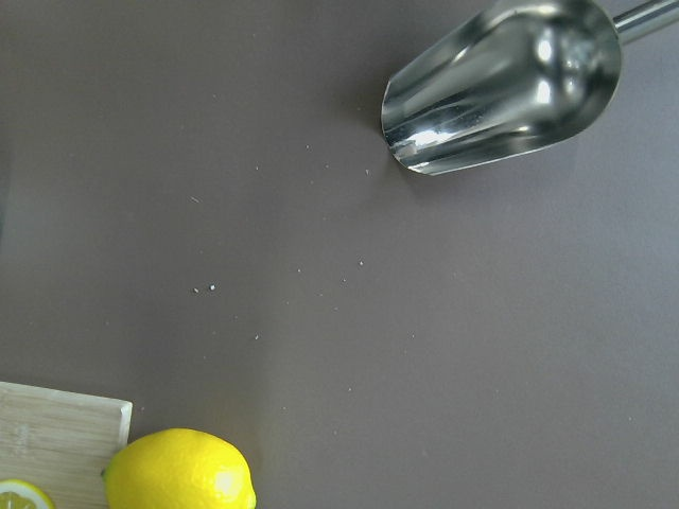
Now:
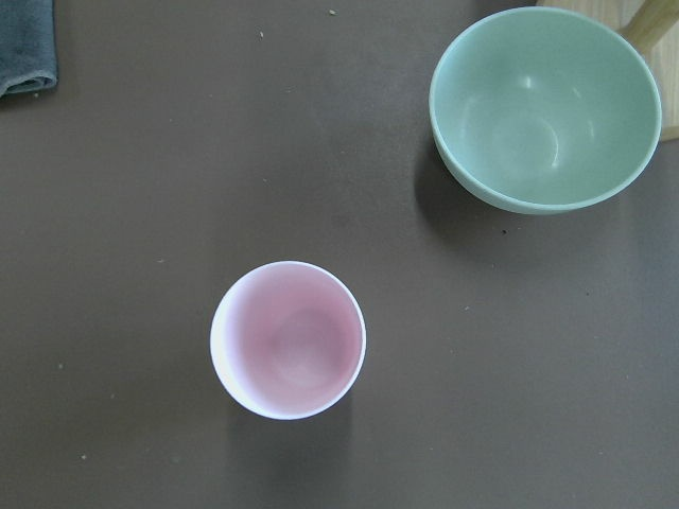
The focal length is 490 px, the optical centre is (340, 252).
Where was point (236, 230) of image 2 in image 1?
out of view
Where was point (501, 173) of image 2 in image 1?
out of view
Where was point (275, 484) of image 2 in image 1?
out of view
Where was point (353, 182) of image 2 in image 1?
out of view
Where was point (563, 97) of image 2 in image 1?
out of view
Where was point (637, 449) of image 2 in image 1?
[246, 98]
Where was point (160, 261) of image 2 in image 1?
out of view
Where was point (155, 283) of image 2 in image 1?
out of view
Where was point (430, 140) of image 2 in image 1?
out of view
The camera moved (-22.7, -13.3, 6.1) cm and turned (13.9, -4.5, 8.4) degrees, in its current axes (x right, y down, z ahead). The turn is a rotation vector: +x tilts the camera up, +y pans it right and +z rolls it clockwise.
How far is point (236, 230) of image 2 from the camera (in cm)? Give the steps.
Same point in image 1: out of view, so can't triangulate
Depth ≈ 34.4 cm
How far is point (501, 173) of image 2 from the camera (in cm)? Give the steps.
Same point in image 1: out of view, so can't triangulate
Depth ≈ 33.6 cm
